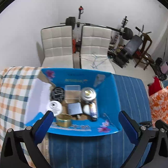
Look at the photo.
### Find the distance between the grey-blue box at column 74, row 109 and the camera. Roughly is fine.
33 cm

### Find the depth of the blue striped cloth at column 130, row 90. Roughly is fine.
45 cm

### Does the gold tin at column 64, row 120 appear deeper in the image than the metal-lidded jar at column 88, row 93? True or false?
false

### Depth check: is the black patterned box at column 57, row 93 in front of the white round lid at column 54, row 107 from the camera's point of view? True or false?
false

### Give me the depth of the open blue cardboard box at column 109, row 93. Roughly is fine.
34 cm

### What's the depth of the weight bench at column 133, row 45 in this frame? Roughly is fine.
145 cm

